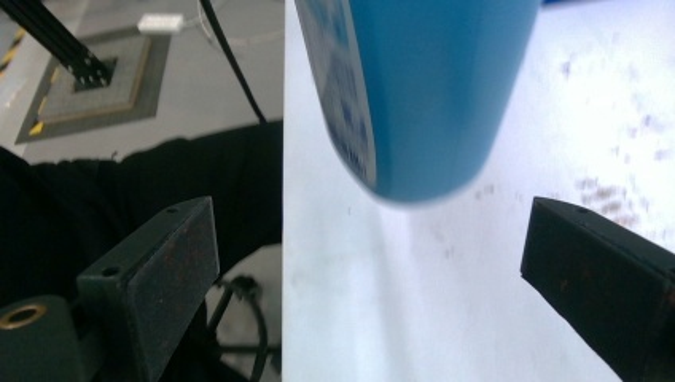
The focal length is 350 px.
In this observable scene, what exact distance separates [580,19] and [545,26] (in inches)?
1.27

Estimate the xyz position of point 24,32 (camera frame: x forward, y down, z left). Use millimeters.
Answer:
(1751, -803, 1586)

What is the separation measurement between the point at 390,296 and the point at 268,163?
248 mm

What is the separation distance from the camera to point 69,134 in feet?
4.348

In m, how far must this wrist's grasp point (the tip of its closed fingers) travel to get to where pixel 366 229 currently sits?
0.156

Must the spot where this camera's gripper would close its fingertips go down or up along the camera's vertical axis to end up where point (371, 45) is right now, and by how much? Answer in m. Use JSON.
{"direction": "up", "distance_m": 0.025}

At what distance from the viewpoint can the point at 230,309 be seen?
86.1cm

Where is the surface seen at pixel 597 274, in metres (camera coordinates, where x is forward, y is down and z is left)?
(0.074, 0.018, -0.056)

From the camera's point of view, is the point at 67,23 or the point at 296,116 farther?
the point at 67,23

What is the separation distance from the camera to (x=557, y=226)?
0.085 meters

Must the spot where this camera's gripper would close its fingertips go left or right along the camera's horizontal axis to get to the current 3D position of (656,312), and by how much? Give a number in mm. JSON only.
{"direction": "right", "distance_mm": 48}

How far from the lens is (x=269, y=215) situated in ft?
1.433

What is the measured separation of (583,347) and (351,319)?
143 mm

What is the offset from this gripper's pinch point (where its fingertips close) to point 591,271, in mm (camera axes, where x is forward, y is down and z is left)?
(-37, 11, -47)

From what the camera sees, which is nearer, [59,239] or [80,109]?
[59,239]

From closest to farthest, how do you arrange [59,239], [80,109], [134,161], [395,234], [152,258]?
1. [152,258]
2. [395,234]
3. [59,239]
4. [134,161]
5. [80,109]

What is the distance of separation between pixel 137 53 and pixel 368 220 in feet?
5.358

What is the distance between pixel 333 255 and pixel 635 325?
0.206 meters

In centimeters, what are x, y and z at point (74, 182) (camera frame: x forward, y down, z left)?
(36.5, -0.9, 28.0)

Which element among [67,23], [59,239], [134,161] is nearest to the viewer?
[59,239]

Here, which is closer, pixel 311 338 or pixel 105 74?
pixel 311 338

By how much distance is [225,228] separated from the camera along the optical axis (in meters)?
0.418

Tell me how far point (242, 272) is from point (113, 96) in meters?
0.967

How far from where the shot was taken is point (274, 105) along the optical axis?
124.4 cm

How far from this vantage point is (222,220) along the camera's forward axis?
415mm

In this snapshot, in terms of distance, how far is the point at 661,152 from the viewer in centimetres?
25.5

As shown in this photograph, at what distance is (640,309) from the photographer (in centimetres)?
6.4
